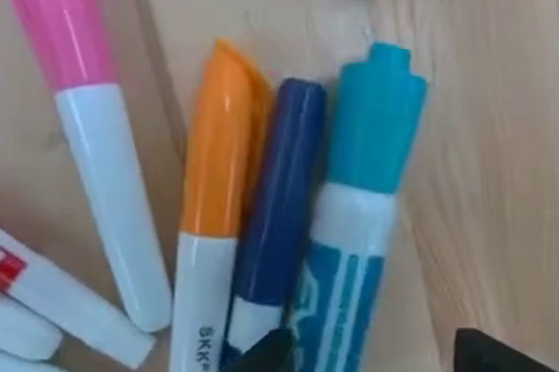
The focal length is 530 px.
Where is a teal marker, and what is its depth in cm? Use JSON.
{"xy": [346, 285], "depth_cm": 10.9}
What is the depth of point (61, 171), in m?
0.112
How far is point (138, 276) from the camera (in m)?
0.111
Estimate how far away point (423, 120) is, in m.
0.121
